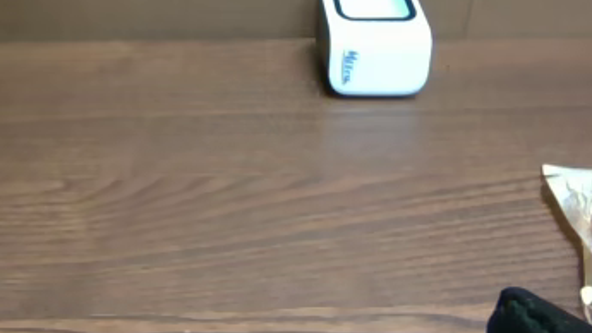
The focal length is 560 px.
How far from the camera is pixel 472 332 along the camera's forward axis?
0.315m

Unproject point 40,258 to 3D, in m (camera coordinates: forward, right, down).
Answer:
(0.321, -0.153, 0.056)

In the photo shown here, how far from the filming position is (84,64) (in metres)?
0.536

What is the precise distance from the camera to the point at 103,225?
35.0 centimetres

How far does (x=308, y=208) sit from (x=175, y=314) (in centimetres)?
12.1

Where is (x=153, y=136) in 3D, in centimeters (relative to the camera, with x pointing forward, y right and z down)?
(43.7, -11.5, -2.4)

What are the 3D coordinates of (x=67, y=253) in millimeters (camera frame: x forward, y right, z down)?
(327, -139, 53)

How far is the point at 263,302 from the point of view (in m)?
0.315

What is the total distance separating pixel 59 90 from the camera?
0.489m

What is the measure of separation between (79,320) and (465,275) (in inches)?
8.67

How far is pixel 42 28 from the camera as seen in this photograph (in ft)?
1.887

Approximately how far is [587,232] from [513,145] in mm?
119

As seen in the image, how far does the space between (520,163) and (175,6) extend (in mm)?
369

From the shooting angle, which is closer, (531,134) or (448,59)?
(531,134)

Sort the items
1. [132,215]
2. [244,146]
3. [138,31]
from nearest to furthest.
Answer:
[132,215], [244,146], [138,31]

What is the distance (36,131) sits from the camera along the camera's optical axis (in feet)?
1.411

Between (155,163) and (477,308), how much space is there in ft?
0.759

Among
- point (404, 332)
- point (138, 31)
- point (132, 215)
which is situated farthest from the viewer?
point (138, 31)

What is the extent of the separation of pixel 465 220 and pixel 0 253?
0.296 metres

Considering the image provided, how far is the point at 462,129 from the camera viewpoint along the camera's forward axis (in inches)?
19.14

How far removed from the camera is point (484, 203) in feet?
1.337

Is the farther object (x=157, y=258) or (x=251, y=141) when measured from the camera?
(x=251, y=141)
